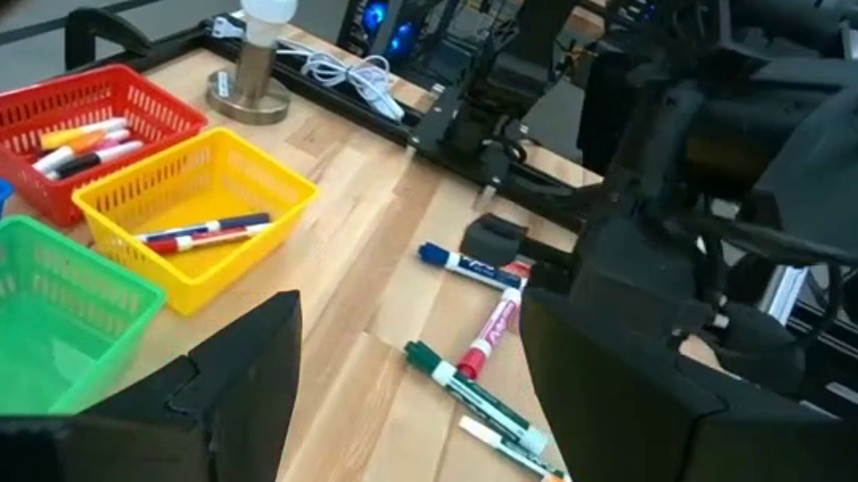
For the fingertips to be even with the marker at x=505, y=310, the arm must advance 31.0 centimetres.
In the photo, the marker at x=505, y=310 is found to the right of the gripper.
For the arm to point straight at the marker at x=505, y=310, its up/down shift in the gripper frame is 17.2 centimetres down.
